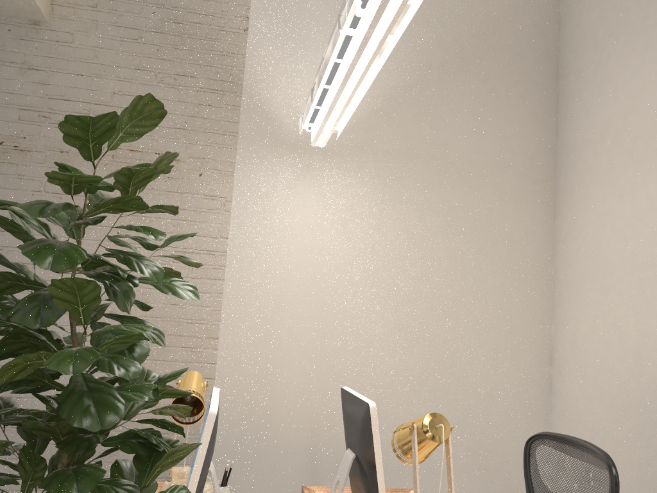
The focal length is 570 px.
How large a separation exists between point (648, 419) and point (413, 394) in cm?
117

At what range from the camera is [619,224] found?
9.64ft

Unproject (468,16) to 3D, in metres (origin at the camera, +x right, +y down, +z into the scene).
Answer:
(0.88, -1.50, 3.58)

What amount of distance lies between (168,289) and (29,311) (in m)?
0.25

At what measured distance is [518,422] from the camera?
3.35 m

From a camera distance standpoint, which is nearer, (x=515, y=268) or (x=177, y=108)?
(x=177, y=108)

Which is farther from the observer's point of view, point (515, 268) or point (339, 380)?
point (515, 268)

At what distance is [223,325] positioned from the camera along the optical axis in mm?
3108

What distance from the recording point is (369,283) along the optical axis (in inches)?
129

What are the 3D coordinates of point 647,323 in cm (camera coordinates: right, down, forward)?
(150, 32, 268)

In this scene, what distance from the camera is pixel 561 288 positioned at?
3400 millimetres

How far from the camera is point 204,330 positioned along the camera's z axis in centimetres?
309

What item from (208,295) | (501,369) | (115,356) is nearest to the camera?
(115,356)

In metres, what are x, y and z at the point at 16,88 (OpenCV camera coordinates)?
(-1.67, -0.90, 3.05)

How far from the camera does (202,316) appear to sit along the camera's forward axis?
10.1 ft

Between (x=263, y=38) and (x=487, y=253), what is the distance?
1838 millimetres

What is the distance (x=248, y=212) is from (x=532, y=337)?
1.84 m

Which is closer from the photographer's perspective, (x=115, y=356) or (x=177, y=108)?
(x=115, y=356)

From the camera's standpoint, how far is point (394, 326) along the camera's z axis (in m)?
3.28

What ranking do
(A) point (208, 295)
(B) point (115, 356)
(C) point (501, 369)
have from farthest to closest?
(C) point (501, 369), (A) point (208, 295), (B) point (115, 356)

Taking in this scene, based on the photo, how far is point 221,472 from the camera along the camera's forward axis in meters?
3.02

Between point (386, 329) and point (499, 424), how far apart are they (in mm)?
874

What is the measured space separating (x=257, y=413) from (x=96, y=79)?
79.8 inches
